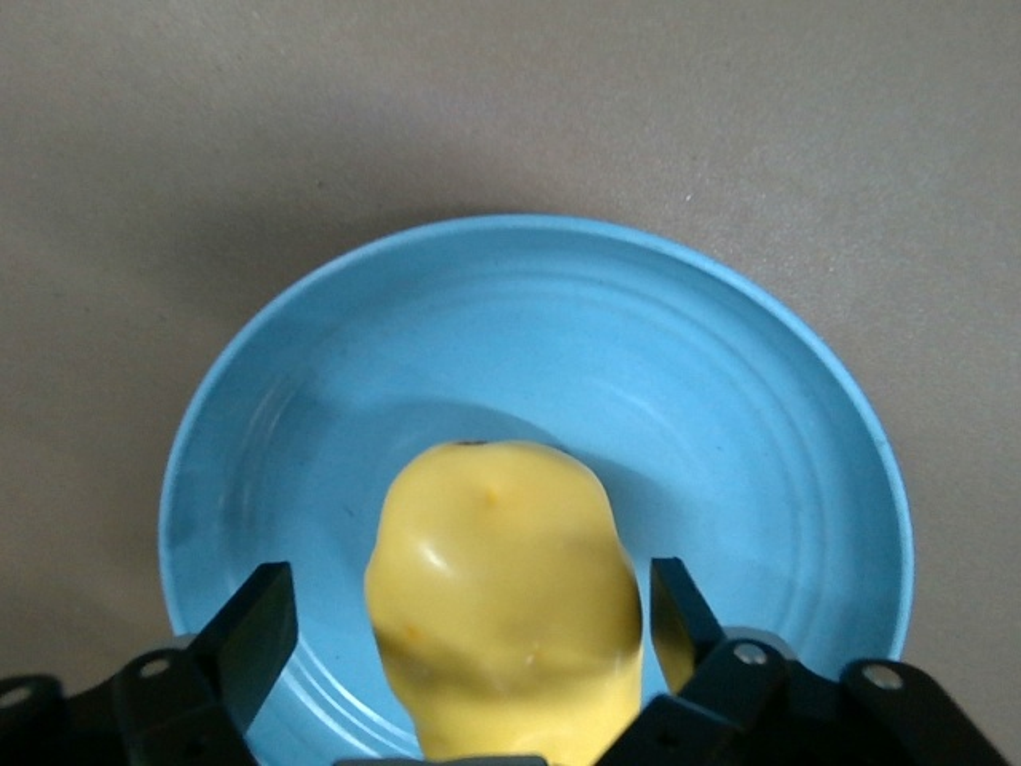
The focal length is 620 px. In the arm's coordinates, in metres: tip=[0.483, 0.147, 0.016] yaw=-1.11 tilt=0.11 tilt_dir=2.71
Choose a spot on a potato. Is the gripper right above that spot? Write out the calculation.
Potato: pixel (503, 615)
Spot straight below the gripper: (473, 610)
Error right in the image ~ 0.011 m
Error up in the image ~ 0.017 m
Image right, in the arm's axes = (cos(yaw), sin(yaw)) = (cos(-1.11), sin(-1.11)) = (0.445, -0.896)
Image up, in the arm's axes = (-sin(yaw), cos(yaw)) = (0.896, 0.445)
Move = error right * image right + error up * image up = 0.011 * (0.445, -0.896) + 0.017 * (0.896, 0.445) = (0.020, -0.002) m
Target = tip + move = (0.483, 0.147) + (0.020, -0.002) = (0.503, 0.145) m
Distance to move = sqrt(0.020**2 + (-0.002)**2) = 0.02010 m
Lined up (within 0.02 m)? 0.02010 >= 0.02, so no
